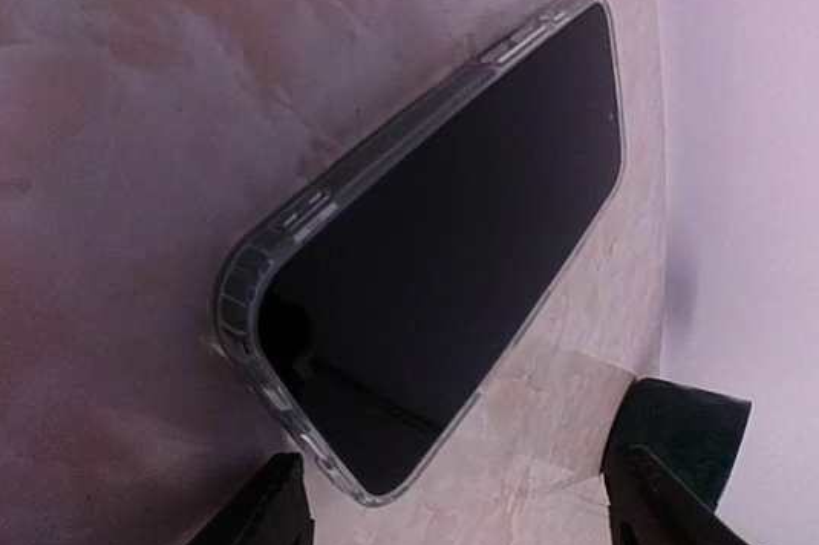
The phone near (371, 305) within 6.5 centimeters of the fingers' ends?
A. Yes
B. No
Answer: A. Yes
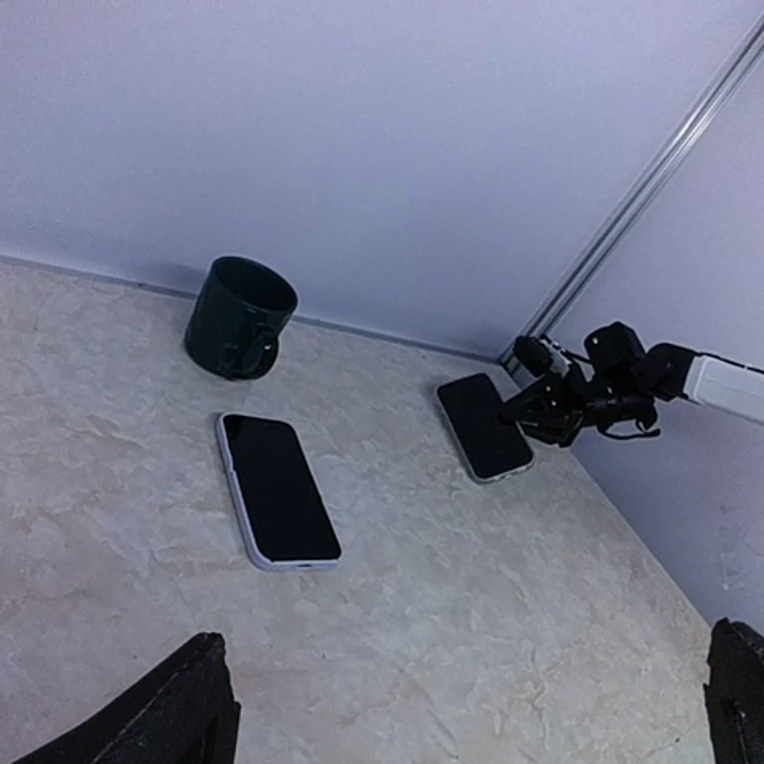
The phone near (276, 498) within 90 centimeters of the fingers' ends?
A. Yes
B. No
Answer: A. Yes
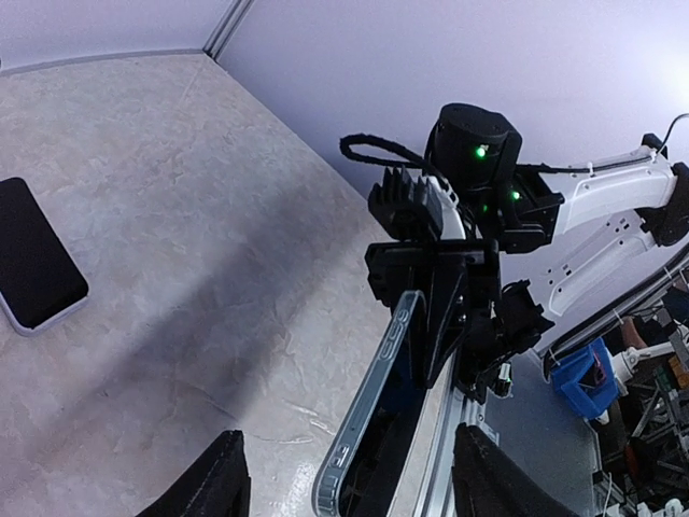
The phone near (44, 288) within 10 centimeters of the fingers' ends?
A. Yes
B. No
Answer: B. No
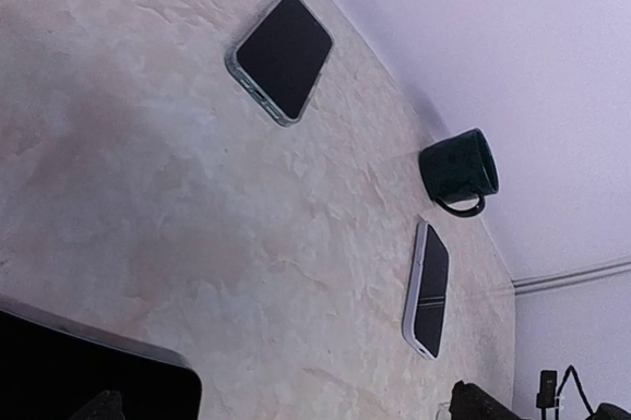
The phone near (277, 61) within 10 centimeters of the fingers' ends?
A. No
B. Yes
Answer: A. No
